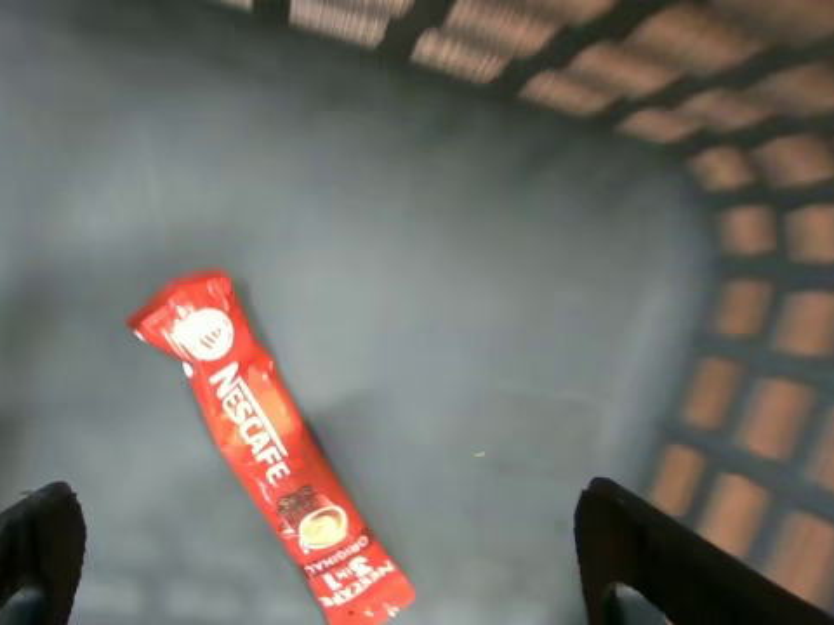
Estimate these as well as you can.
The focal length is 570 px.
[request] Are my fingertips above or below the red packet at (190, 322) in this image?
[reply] below
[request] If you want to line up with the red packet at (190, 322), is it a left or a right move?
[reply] left
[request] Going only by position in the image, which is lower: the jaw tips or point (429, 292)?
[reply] the jaw tips
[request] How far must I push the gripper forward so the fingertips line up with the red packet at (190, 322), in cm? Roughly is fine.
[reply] 9 centimeters
